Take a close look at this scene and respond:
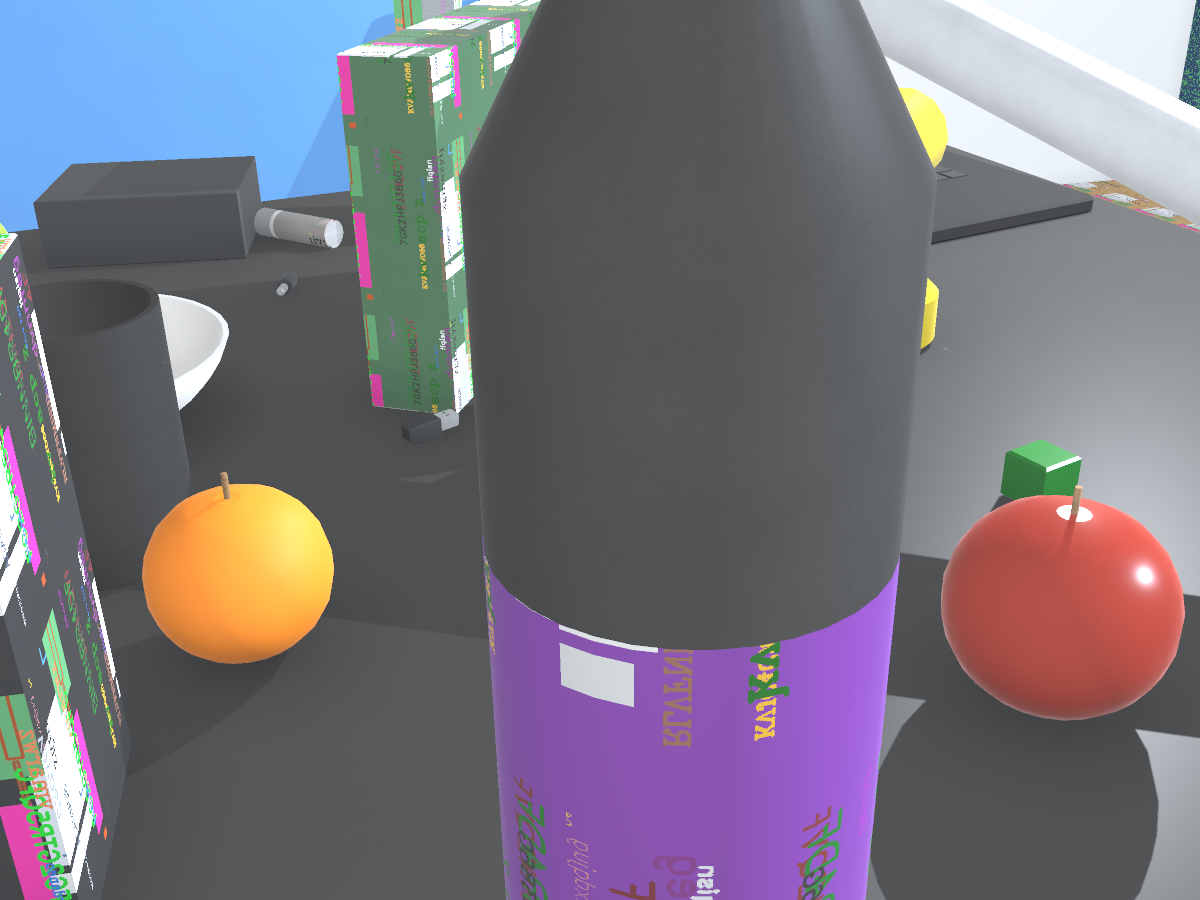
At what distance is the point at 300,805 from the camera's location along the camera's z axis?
429 mm

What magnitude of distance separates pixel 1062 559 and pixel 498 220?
10.92 inches

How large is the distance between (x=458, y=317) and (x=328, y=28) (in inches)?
20.54

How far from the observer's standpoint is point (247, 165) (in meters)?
0.993

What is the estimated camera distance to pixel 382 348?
693mm

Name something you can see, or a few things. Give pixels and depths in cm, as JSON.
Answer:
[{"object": "cube", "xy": [1039, 471], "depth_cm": 58.6}]

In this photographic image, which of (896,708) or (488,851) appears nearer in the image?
(488,851)

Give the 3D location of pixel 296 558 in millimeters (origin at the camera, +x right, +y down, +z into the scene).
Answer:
(-111, 40, 477)

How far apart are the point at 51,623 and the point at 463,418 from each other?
34.3 centimetres

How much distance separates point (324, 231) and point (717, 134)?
2.580ft

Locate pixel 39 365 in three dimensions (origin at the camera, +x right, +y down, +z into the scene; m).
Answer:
(-0.165, -0.025, 0.384)

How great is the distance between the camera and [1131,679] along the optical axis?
42.8 centimetres

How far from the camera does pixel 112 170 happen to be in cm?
98.6

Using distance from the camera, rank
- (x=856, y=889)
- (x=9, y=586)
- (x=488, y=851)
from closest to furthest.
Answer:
(x=856, y=889)
(x=9, y=586)
(x=488, y=851)

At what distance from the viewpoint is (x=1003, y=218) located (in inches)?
38.25

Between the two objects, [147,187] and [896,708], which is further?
[147,187]

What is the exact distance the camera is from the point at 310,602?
48.3 centimetres

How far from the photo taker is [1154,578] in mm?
428
